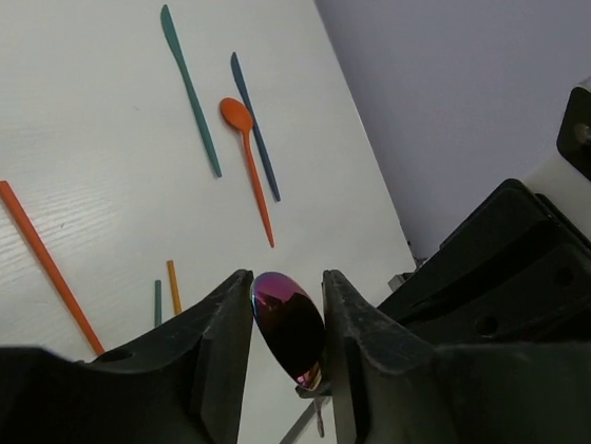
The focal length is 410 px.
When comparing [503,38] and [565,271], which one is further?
[503,38]

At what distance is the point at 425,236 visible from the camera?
0.78 meters

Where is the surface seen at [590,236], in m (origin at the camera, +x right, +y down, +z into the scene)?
(0.119, 0.006, 0.162)

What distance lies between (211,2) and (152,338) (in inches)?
19.72

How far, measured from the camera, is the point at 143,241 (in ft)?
1.14

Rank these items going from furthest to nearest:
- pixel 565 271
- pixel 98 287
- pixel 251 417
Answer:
pixel 251 417, pixel 98 287, pixel 565 271

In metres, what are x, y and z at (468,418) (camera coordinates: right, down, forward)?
(0.013, 0.014, 0.030)

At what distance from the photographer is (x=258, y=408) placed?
395mm

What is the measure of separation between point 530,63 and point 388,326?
0.67 m

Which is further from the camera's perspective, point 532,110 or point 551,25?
point 532,110

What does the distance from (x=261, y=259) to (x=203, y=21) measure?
0.28m

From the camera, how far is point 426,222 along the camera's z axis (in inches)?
30.39

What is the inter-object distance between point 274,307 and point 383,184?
2.041 feet

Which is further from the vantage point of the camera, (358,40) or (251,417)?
(358,40)

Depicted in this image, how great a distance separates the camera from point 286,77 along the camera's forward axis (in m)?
0.57

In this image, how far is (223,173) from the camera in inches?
17.20

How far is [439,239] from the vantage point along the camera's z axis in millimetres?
768

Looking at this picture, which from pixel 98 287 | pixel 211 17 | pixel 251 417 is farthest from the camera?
pixel 211 17

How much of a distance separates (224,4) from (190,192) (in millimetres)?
262

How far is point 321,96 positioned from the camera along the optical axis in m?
0.63

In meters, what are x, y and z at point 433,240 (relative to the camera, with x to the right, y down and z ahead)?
(0.261, 0.035, 0.775)

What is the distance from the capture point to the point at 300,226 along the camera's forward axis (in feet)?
1.69

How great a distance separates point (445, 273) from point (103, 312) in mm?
252
